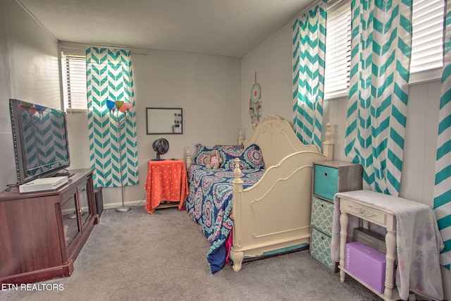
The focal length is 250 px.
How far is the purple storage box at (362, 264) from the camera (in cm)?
169.4
